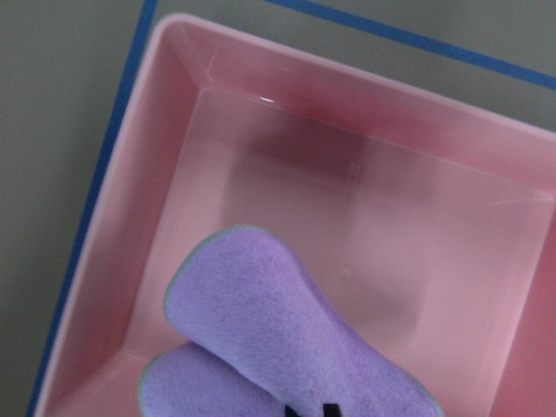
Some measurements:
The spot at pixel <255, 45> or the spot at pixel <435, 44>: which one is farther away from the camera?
the spot at pixel <435, 44>
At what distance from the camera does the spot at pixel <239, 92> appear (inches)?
12.1 inches
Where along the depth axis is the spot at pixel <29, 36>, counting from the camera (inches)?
12.2 inches
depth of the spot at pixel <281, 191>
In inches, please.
12.5 inches
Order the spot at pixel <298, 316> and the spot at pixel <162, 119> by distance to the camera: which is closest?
the spot at pixel <298, 316>
